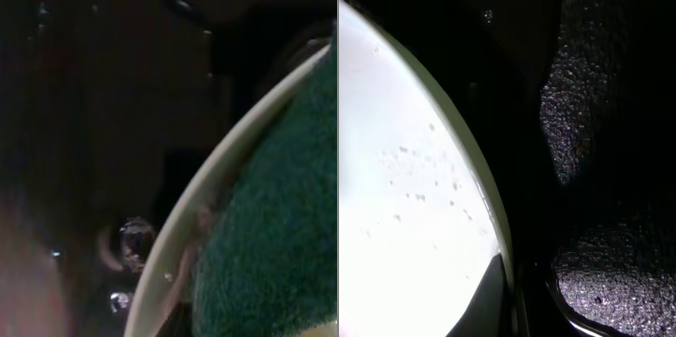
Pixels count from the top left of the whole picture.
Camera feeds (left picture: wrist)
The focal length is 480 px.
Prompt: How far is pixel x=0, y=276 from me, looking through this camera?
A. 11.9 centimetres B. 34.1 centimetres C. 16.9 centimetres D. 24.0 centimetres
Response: A

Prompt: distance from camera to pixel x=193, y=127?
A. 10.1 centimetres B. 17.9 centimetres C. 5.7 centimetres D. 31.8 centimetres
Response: A

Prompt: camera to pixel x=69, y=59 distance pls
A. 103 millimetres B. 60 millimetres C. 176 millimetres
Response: A

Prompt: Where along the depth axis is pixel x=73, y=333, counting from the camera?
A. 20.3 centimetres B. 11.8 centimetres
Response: B

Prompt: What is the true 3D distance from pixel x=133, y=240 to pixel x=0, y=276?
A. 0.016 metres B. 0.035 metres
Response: B

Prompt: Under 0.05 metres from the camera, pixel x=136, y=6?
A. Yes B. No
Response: B

